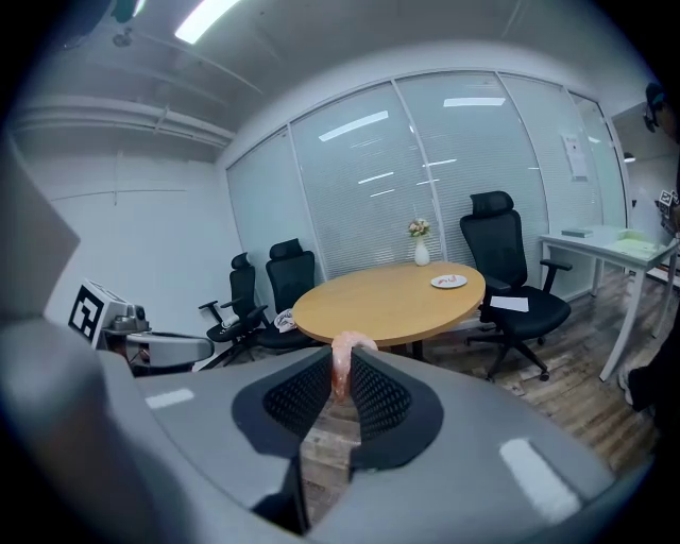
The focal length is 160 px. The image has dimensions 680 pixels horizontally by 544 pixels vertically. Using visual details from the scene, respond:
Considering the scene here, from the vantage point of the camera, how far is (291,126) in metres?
1.26

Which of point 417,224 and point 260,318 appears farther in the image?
point 260,318

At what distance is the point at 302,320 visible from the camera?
62.5 centimetres

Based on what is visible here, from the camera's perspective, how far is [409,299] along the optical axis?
0.59 m

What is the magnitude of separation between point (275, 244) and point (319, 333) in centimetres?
126.0

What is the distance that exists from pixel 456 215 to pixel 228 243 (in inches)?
95.69

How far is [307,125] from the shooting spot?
1211mm

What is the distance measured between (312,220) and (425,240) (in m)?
0.99

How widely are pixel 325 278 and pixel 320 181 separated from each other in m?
0.91

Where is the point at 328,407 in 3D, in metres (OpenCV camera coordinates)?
(-0.085, 0.908, 0.871)

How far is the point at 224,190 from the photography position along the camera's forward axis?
1.72 m

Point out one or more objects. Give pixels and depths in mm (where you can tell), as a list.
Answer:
- white vase (423,253): 979 mm
- pink shrimp (342,364)
- plate (449,279): 626 mm

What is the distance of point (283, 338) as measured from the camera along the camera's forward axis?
1049mm

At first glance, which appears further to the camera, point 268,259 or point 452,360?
point 268,259

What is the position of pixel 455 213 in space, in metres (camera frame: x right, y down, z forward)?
(0.856, -0.435, 1.023)

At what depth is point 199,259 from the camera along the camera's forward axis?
59.15 inches

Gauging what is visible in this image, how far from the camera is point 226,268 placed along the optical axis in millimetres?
1769

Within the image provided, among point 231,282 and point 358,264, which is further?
point 231,282
